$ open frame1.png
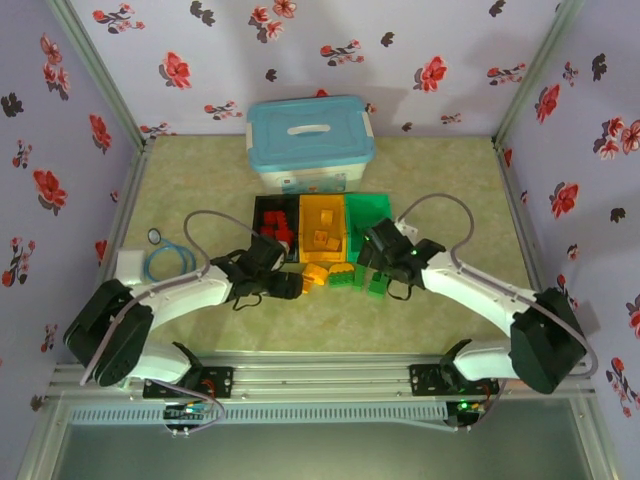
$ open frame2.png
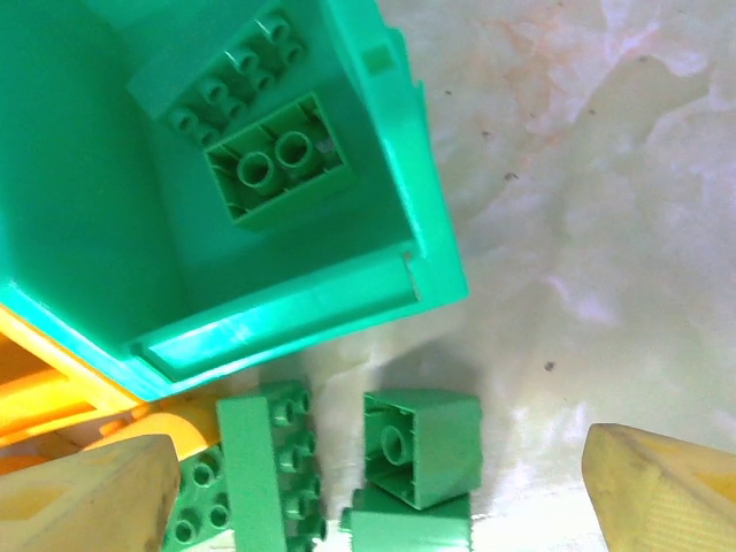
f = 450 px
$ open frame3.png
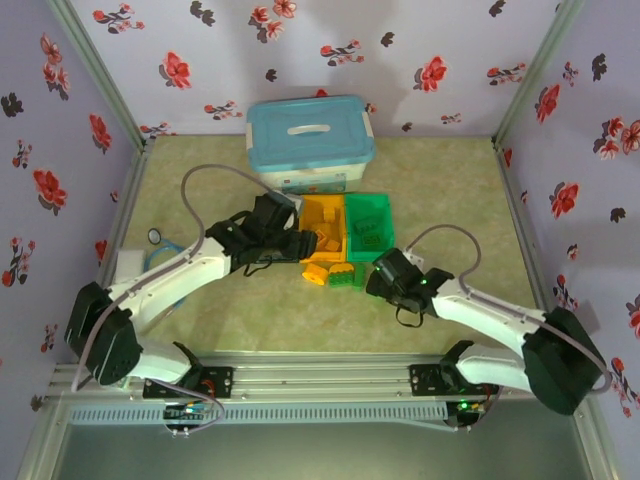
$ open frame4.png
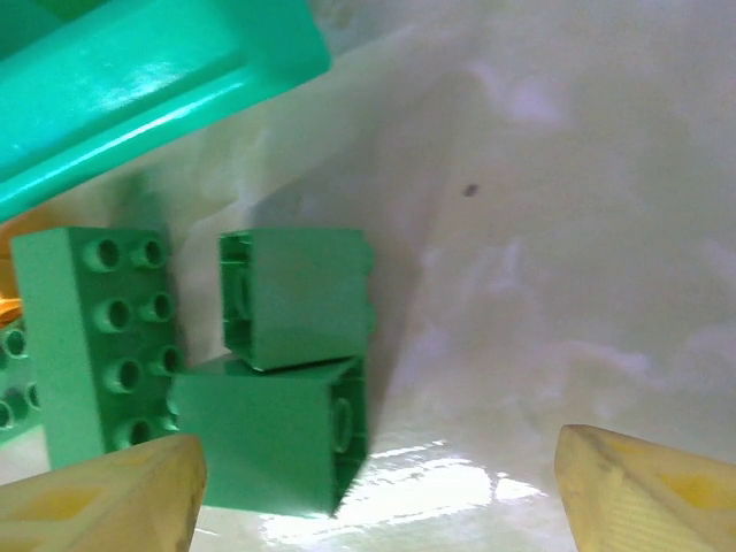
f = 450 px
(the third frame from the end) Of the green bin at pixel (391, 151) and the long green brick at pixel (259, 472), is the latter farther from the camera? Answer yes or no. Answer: yes
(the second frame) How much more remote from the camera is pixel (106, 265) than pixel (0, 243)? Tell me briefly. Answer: 0.030 m behind.
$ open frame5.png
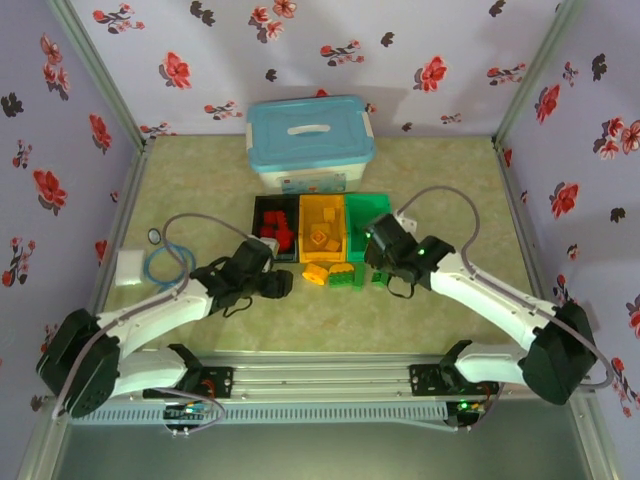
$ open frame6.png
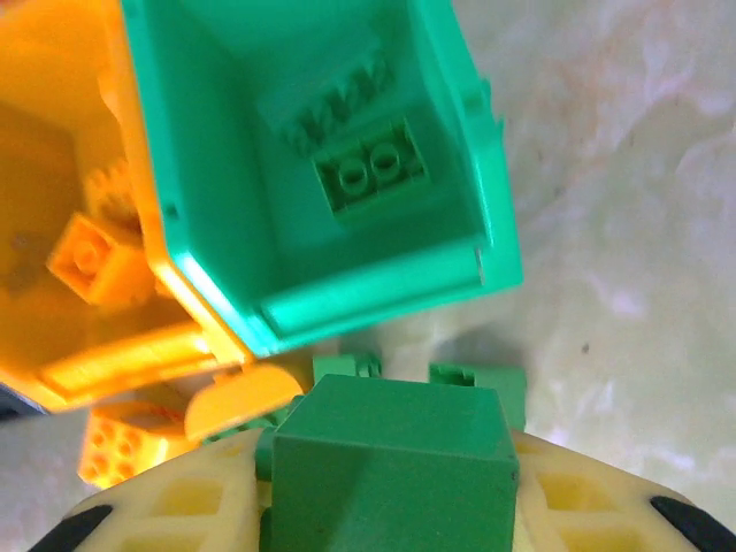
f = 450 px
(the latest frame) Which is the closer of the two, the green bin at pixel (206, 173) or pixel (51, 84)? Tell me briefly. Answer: The green bin at pixel (206, 173) sits closer.
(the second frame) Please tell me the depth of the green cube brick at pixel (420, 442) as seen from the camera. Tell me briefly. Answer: It's 0.141 m away.
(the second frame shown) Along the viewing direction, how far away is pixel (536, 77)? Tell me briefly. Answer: It's 0.169 m away.
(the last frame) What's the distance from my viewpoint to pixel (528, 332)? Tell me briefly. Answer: I'd say 0.203 m.
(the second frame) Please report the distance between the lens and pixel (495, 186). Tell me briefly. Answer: 0.171 m from the camera.
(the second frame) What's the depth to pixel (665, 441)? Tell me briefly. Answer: Close to 0.081 m.
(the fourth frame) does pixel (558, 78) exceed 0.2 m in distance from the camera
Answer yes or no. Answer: no
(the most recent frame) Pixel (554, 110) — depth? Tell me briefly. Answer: Around 0.208 m.
